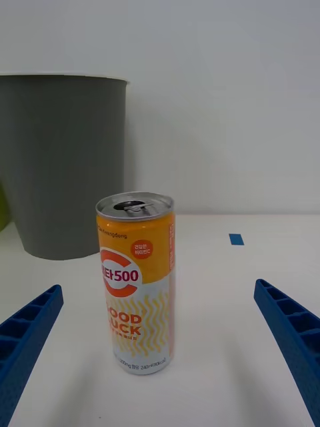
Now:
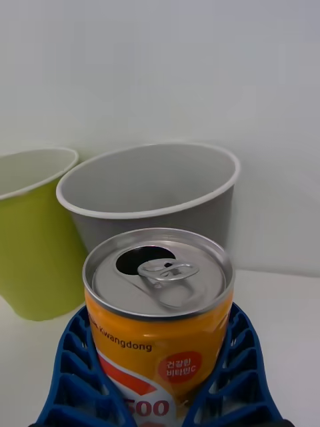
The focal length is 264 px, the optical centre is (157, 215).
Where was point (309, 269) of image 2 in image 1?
[198, 206]
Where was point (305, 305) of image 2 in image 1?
[194, 226]
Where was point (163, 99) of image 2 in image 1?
[69, 44]
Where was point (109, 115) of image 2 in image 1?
[20, 56]
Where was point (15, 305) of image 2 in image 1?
out of view
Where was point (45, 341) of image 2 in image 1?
out of view
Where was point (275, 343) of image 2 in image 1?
hidden
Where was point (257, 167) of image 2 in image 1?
[148, 107]
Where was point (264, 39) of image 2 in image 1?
[144, 0]
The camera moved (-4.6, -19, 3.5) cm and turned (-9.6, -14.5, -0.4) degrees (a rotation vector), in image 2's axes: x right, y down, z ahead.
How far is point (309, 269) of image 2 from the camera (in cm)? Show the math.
Same point in image 1: (198, 206)
Lens distortion: small
Without the rotation = (198, 206) rotated by (9.6, 14.5, 0.4) degrees = (273, 159)
Parallax in y = 159 − 269 = -110 px
Pixels from centre = 159 − 215 = -56 px
Depth = (focal length × move down − pixels from centre × move ahead) / parallax = (264 × (-19) − (-56) × 3.5) / (-110) = (-5016 − (-196)) / (-110) = -4820 / (-110) = 43.8 cm
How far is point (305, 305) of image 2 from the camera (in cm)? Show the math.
Same point in image 1: (194, 226)
Lens distortion: small
Without the rotation = (194, 226) rotated by (9.6, 14.5, 0.4) degrees = (267, 181)
Parallax in y = 181 − 305 = -124 px
Pixels from centre = 181 − 215 = -34 px
Depth = (focal length × move down − pixels from centre × move ahead) / parallax = (264 × (-19) − (-34) × 3.5) / (-124) = (-5016 − (-119)) / (-124) = -4897 / (-124) = 39.5 cm
